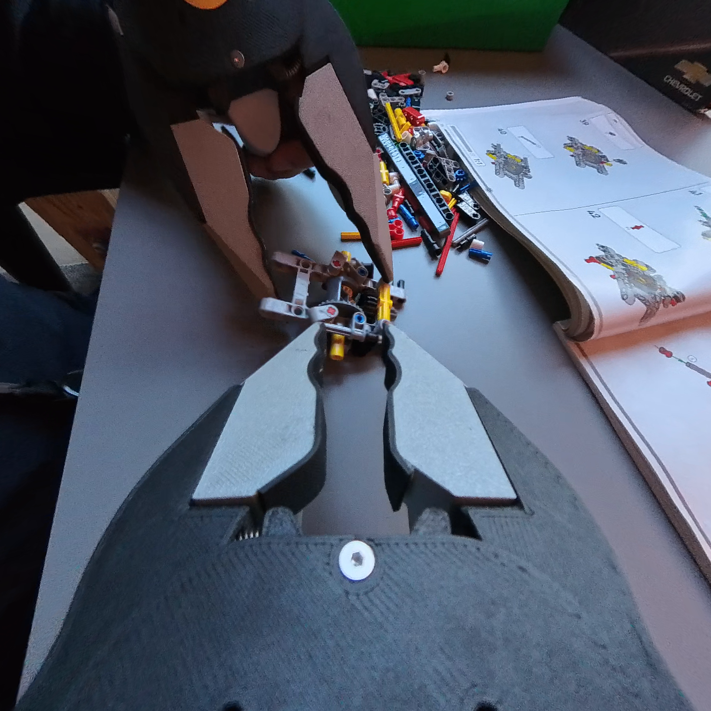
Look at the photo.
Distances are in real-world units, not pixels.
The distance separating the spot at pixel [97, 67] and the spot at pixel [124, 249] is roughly 12.2 centimeters.
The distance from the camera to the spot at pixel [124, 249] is 20.6 centimeters.
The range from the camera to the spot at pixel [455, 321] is 19.5 centimeters.
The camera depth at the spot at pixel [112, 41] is 19.0 centimeters.
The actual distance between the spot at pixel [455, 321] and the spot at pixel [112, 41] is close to 28.3 centimeters.
